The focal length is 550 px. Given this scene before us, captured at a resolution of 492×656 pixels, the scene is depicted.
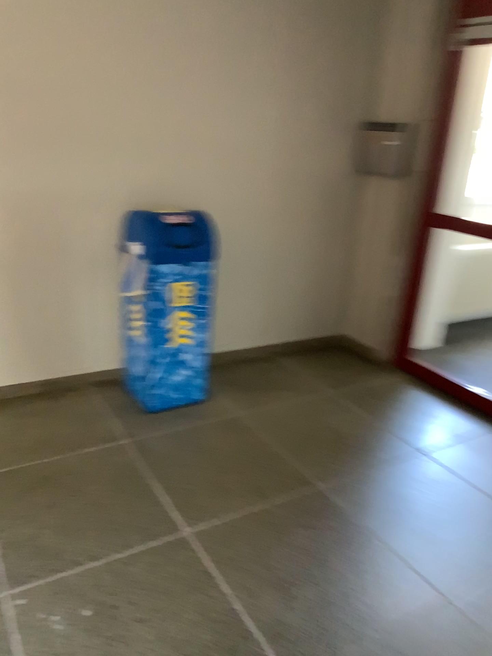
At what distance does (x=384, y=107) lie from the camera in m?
3.57

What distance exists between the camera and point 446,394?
3.53 m

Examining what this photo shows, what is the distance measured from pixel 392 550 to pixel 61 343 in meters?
2.06

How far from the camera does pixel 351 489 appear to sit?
251 cm

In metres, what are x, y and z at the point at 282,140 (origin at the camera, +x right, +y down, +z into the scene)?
(0.23, -1.12, 3.41)

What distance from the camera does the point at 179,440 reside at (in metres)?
2.81

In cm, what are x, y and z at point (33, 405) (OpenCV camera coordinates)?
(-116, 46, 302)

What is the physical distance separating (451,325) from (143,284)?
6.94 feet

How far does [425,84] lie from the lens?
336cm

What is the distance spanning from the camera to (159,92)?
297 cm

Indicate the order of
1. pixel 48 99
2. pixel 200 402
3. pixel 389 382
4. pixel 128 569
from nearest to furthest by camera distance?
pixel 128 569, pixel 48 99, pixel 200 402, pixel 389 382

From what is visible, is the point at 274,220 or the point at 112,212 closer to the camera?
the point at 112,212

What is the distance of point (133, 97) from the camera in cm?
290

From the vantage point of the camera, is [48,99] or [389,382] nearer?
[48,99]

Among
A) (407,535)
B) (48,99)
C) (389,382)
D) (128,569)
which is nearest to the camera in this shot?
(128,569)

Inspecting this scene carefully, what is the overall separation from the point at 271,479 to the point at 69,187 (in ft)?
5.94

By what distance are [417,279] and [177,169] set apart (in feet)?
6.00

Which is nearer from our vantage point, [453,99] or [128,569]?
[128,569]

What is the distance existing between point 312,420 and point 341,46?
2.39 metres

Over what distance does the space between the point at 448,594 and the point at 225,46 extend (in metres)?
2.97

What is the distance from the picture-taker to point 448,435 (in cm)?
305

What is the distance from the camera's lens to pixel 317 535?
220cm

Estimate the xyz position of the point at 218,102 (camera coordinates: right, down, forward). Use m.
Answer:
(-0.16, -1.25, 3.15)
